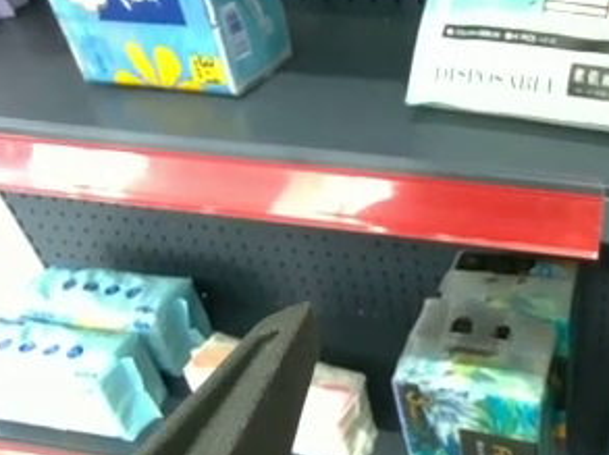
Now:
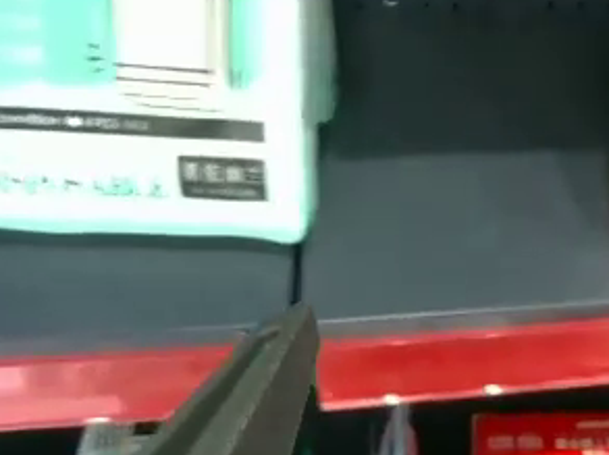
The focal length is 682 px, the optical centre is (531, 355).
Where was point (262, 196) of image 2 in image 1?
out of view
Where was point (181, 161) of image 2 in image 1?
[574, 67]
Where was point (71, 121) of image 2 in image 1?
[507, 35]
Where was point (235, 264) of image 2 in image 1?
[593, 149]
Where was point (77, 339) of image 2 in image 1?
[481, 169]
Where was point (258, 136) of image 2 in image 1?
out of view
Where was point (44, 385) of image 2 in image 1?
[449, 199]
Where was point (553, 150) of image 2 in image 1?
out of view
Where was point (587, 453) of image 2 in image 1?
out of view
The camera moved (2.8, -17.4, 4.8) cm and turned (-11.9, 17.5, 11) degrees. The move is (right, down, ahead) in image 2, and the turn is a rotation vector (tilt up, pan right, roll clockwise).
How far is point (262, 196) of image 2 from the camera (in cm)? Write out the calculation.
In image 1: out of view, so can't triangulate
Depth: about 35.2 cm
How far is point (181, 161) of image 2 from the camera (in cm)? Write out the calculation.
In image 1: (574, 67)
Lens distortion: small
Corrected for the turn = (574, 67) rotated by (11.9, -17.5, -11) degrees = (273, -119)
Parallax in y = -119 - 161 = -280 px
Pixels from centre = -119 - 355 = -474 px
Depth = (focal length * move down - pixels from centre * move ahead) / parallax = (682 * (-17.4) - (-474) * 4.8) / (-280) = (-11866.8 - (-2275.2)) / (-280) = -9591.6 / (-280) = 34.3 cm
